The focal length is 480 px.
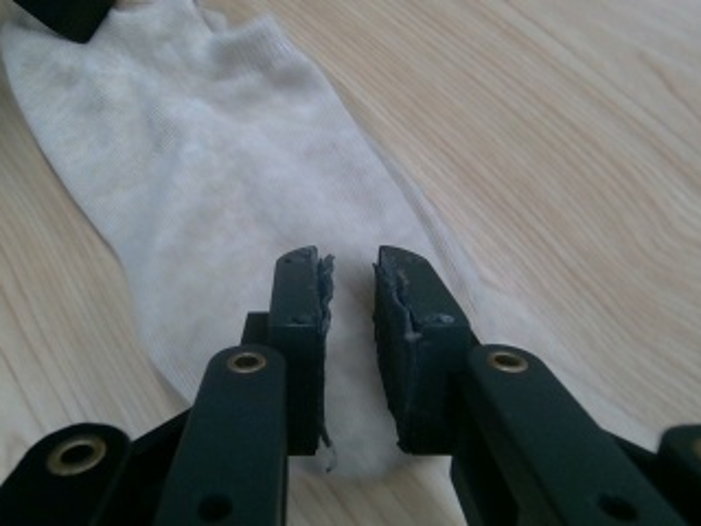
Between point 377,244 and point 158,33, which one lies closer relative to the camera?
point 377,244

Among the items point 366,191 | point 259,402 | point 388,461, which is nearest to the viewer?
point 259,402

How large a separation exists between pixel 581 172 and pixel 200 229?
0.11 meters

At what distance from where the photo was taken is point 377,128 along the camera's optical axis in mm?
160

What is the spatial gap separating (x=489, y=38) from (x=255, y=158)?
97mm

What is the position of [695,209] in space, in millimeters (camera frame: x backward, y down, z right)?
(-140, -15, 96)

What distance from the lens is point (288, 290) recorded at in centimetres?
8.4

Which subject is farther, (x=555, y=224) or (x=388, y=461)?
(x=555, y=224)

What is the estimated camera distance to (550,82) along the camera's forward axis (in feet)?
0.54

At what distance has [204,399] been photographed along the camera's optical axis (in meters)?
0.06

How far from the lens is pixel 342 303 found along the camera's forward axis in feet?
0.38

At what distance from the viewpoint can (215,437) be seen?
0.06 metres

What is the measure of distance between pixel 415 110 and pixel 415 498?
11.7 centimetres

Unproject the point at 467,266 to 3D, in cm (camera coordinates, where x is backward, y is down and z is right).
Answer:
(-13.6, 0.1, 3.2)

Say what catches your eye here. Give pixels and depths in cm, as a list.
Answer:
- sock [209,165]: 14.2 cm

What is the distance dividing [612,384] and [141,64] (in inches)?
7.02

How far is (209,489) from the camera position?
48mm

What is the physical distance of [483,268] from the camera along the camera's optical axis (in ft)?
0.45
